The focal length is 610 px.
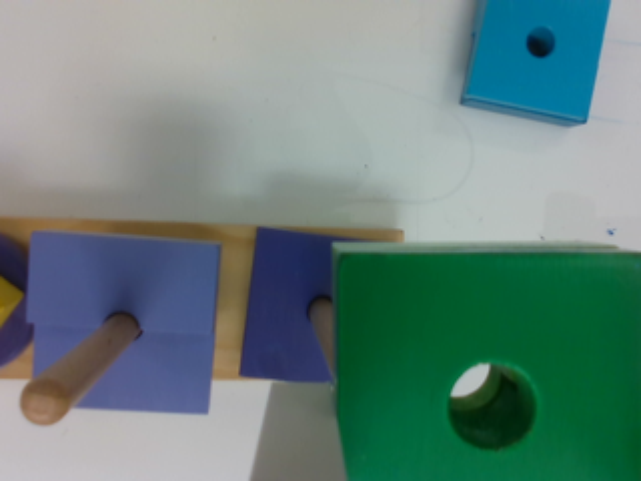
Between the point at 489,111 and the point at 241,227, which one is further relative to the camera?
the point at 489,111

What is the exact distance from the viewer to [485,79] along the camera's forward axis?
1.115 ft

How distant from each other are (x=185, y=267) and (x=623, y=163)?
0.270 meters

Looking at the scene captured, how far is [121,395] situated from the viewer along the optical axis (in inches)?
10.68

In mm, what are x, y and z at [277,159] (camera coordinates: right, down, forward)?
(-25, -46, 354)

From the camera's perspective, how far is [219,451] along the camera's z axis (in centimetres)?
35.9

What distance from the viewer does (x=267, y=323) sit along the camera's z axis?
1.066 ft

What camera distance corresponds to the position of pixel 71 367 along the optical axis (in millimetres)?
187

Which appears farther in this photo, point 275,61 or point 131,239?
point 275,61

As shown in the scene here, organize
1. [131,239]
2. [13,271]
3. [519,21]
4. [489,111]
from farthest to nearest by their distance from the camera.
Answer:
[489,111]
[519,21]
[13,271]
[131,239]

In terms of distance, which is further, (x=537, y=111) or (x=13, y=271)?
(x=537, y=111)

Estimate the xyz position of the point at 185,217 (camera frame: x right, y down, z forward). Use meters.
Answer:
(-0.078, -0.012, 0.351)

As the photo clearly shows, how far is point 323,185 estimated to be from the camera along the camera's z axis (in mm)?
357

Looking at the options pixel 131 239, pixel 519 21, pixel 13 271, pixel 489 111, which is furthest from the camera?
pixel 489 111

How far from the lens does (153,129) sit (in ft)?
1.139

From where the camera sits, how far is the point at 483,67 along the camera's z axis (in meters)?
0.339

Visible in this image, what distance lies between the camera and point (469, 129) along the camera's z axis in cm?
36.4

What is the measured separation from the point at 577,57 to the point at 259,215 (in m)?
0.197

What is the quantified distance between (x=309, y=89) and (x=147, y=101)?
0.091m

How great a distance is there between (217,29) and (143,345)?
18.3 centimetres

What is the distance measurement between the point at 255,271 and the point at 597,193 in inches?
8.35

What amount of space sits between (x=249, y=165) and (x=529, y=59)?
0.545 ft

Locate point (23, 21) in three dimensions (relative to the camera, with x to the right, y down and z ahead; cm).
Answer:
(-16.3, -11.9, 33.7)
